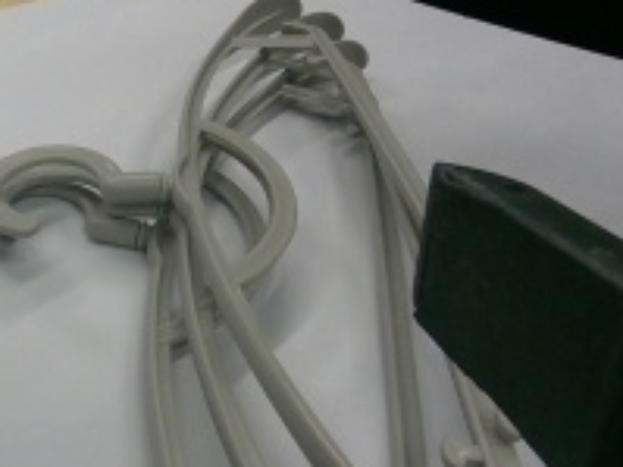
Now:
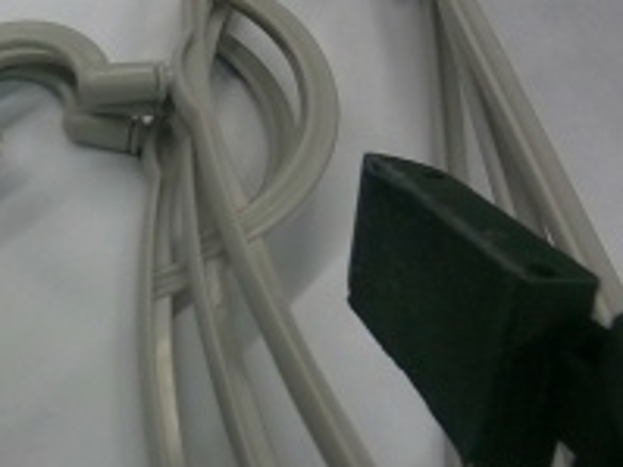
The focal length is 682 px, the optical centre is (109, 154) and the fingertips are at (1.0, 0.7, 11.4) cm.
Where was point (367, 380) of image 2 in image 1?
[334, 408]
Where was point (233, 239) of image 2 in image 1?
[220, 292]
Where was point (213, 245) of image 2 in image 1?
[204, 299]
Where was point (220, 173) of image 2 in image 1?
[209, 249]
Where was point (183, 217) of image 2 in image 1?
[180, 289]
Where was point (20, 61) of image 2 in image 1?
[50, 179]
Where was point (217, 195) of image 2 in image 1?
[207, 264]
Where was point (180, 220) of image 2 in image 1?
[177, 289]
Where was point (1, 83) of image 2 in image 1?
[35, 198]
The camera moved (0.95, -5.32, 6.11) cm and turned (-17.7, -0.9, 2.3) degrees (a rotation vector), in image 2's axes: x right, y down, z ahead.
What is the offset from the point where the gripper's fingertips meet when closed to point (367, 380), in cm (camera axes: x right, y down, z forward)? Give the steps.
In image 1: (334, 408)
Lens distortion: small
Without the rotation = (334, 408) rotated by (17.7, 0.9, -2.3) degrees = (337, 178)
Parallax in y = 178 - 380 = -202 px
Pixels from centre = 178 - 154 = 24 px
Depth = (focal length * move down - pixels from centre * move ahead) / parallax = (682 * (-5.32) - 24 * 6.11) / (-202) = (-3628.24 - 146.64) / (-202) = -3774.88 / (-202) = 18.7 cm
Right of the camera = (x - centre x) * depth / focal length = (367 - 109) * 18.7 / 682 = 7.1 cm
Down from the camera = (y - centre y) * depth / focal length = (380 - 154) * 18.7 / 682 = 6.2 cm
Offset = (right, down, depth) - fingertips = (7.1, 6.2, 18.7) - (1.0, 0.7, 11.4) = (6.1, 5.5, 7.3) cm
Would closing now pinch that exact spot? no
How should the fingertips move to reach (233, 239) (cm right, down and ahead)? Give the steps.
In image 1: (220, 292)
Lens distortion: small
Without the rotation = (220, 292) rotated by (17.7, 0.9, -2.3) degrees = (231, 75)
Parallax in y = 75 - 239 = -164 px
Pixels from centre = 75 - 154 = -79 px
Depth = (focal length * move down - pixels from centre * move ahead) / parallax = (682 * (-5.32) - (-79) * 6.11) / (-164) = (-3628.24 - (-482.69)) / (-164) = -3145.55 / (-164) = 19.2 cm
Right of the camera = (x - centre x) * depth / focal length = (233 - 109) * 19.2 / 682 = 3.5 cm
Down from the camera = (y - centre y) * depth / focal length = (239 - 154) * 19.2 / 682 = 2.4 cm
Offset = (right, down, depth) - fingertips = (3.5, 2.4, 19.2) - (1.0, 0.7, 11.4) = (2.5, 1.7, 7.8) cm
Would closing now pinch that exact spot? no
